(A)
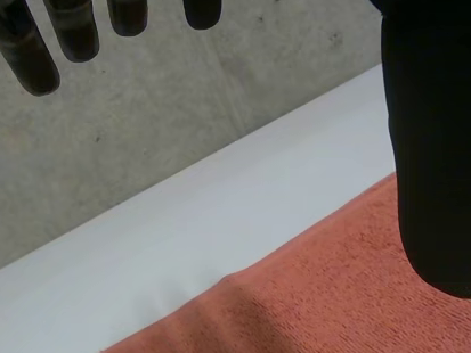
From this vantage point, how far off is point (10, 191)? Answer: Roughly 61.8 cm.
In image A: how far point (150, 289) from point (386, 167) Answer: Around 23.7 cm.
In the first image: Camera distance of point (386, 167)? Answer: 41.0 cm, roughly.
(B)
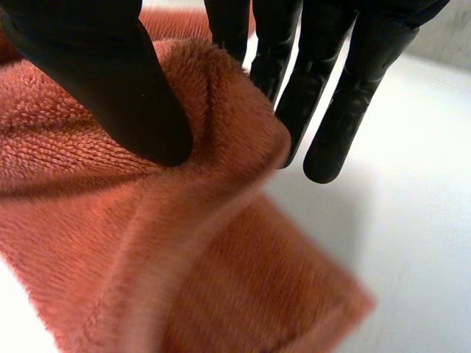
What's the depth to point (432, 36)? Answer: Somewhere near 50.0 cm.
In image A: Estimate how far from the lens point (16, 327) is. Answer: About 42.4 cm from the camera.
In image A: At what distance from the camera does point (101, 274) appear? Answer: Its depth is about 45.4 cm.
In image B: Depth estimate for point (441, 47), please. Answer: Close to 49.9 cm.
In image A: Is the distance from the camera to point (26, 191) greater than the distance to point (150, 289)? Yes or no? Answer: Yes
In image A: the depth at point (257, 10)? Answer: Point (257, 10) sits about 70.5 cm away.
